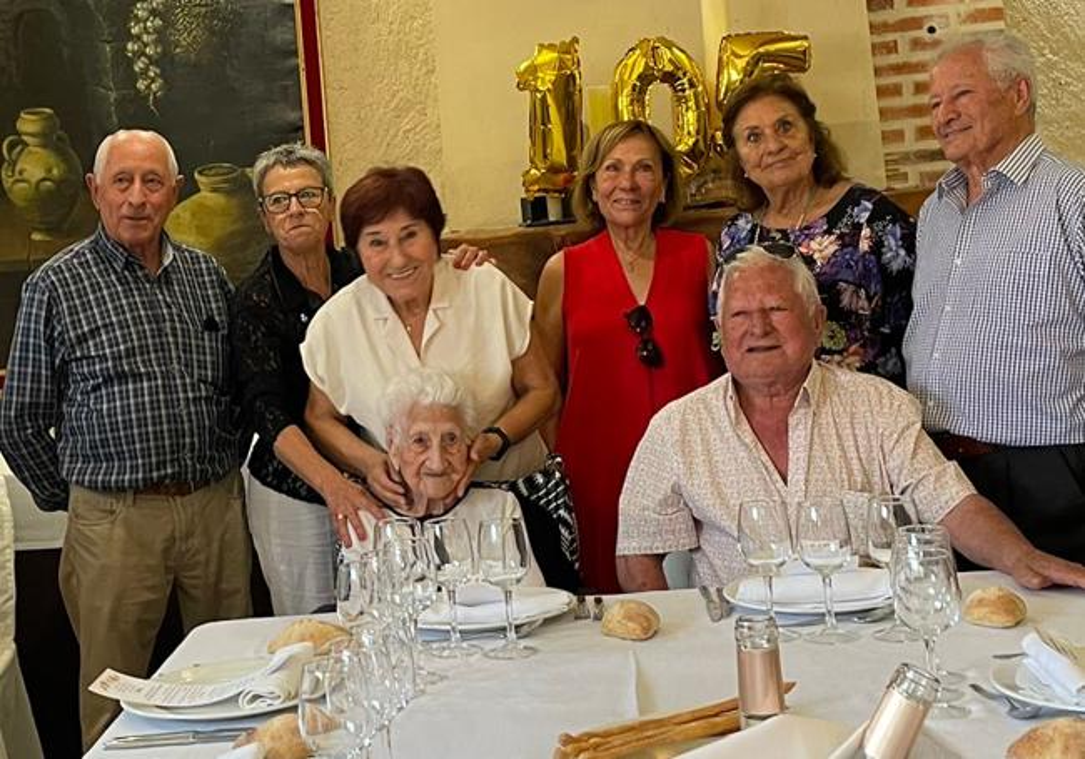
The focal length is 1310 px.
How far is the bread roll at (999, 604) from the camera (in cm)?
192.1
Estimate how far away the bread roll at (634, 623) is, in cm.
202.3
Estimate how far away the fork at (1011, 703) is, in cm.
156.4
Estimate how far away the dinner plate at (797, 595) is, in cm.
201.4
